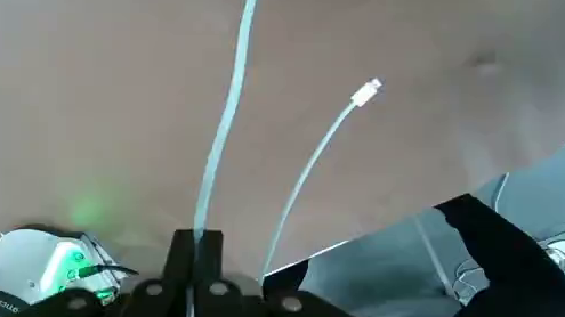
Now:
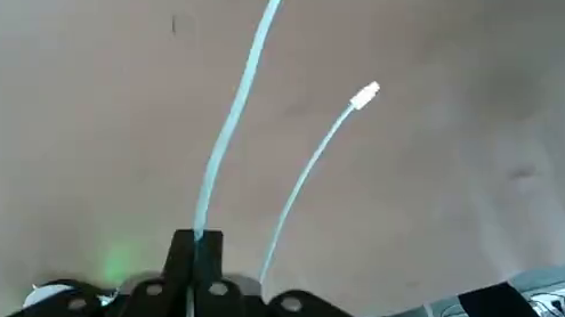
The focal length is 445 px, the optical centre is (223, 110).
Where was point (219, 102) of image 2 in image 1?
[156, 13]
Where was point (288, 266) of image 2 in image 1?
[253, 190]
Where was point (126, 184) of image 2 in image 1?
[76, 114]
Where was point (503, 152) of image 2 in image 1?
[461, 39]
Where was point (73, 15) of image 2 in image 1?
out of view
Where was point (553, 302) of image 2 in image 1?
out of view
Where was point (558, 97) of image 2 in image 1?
out of view
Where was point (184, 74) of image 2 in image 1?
out of view
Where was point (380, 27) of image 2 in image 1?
out of view
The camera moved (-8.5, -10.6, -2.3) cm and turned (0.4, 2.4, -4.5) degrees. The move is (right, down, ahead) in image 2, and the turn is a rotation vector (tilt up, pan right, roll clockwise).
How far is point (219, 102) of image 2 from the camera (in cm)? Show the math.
Same point in image 1: (156, 13)
Lens distortion: small
With the camera's turn undone = (156, 13) rotated by (-0.4, -2.4, 4.5) degrees = (145, 10)
Parallax in y = 10 - 102 = -92 px
Pixels from centre = 10 - 110 = -100 px
Depth = (focal length × move down - pixels from centre × move ahead) / parallax = (445 × (-10.6) - (-100) × (-2.3)) / (-92) = (-4717 - 230) / (-92) = -4947 / (-92) = 53.8 cm
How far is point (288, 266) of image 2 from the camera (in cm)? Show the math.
Same point in image 1: (253, 190)
Lens distortion: small
With the camera's turn undone = (253, 190) rotated by (-0.4, -2.4, 4.5) degrees = (228, 194)
Parallax in y = 194 - 266 = -72 px
Pixels from centre = 194 - 110 = 84 px
Depth = (focal length × move down - pixels from centre × move ahead) / parallax = (445 × (-10.6) - 84 × (-2.3)) / (-72) = (-4717 - (-193.2)) / (-72) = -4523.8 / (-72) = 62.8 cm
